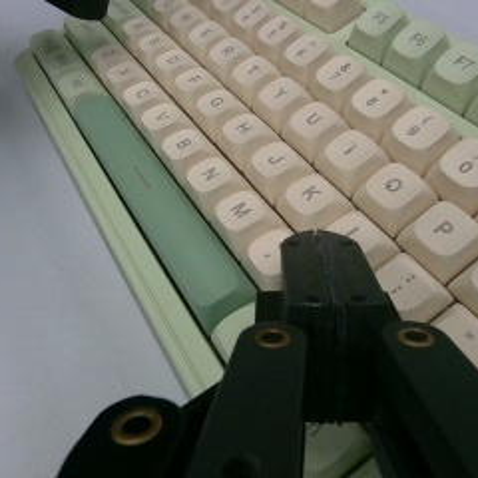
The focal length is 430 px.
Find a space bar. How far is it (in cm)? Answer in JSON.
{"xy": [212, 283], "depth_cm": 11.8}
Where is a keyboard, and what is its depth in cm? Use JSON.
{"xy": [255, 122], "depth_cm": 14.8}
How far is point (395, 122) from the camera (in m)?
0.131
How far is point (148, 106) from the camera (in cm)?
16.5
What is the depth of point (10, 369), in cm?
14.4
